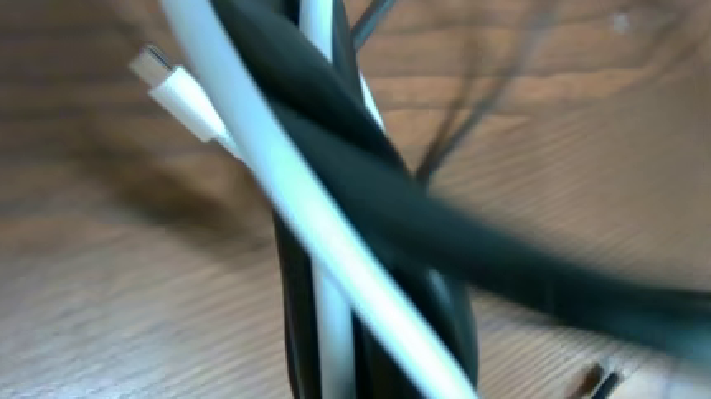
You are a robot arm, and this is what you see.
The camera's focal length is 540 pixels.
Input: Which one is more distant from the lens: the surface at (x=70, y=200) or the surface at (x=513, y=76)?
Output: The surface at (x=513, y=76)
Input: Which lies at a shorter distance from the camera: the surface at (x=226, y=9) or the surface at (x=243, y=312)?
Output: The surface at (x=226, y=9)
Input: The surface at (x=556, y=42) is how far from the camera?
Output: 11.6 in
